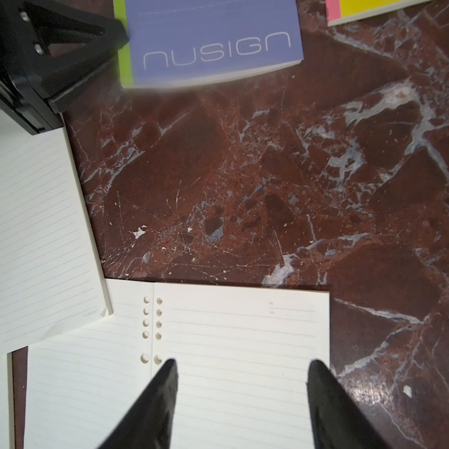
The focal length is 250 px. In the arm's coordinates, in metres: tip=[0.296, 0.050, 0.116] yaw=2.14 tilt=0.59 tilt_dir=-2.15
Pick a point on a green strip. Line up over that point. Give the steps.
Green strip: at (128, 81)
Where the gripper would land: (279, 304)
Error right in the image ≈ -0.120 m
Error up in the image ≈ 0.168 m
Image right, in the arm's axes = (cos(yaw), sin(yaw)) = (cos(2.14), sin(2.14)) = (-0.539, 0.842)
Image up, in the arm's axes = (-sin(yaw), cos(yaw)) = (-0.842, -0.539)
Move = error right × image right + error up × image up = -0.120 × (-0.539, 0.842) + 0.168 × (-0.842, -0.539) = (-0.077, -0.192) m
Target = tip + move = (0.296, 0.050) + (-0.077, -0.192) = (0.219, -0.142) m
Length of the move = √((-0.077)² + (-0.192)²) = 0.207 m
Lined up to begin with (within 0.02 m)? 0.207 ≥ 0.02, so no
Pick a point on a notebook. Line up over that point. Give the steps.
Notebook: at (196, 42)
Where the gripper would land: (279, 304)
Error right in the image ≈ -0.067 m
Error up in the image ≈ 0.201 m
Image right, in the arm's axes = (cos(yaw), sin(yaw)) = (cos(2.14), sin(2.14)) = (-0.539, 0.842)
Image up, in the arm's axes = (-sin(yaw), cos(yaw)) = (-0.842, -0.539)
Move = error right × image right + error up × image up = -0.067 × (-0.539, 0.842) + 0.201 × (-0.842, -0.539) = (-0.133, -0.165) m
Target = tip + move = (0.296, 0.050) + (-0.133, -0.165) = (0.163, -0.115) m
Length of the move = √((-0.133)² + (-0.165)²) = 0.212 m
Lined up to begin with (within 0.02 m)? 0.212 ≥ 0.02, so no
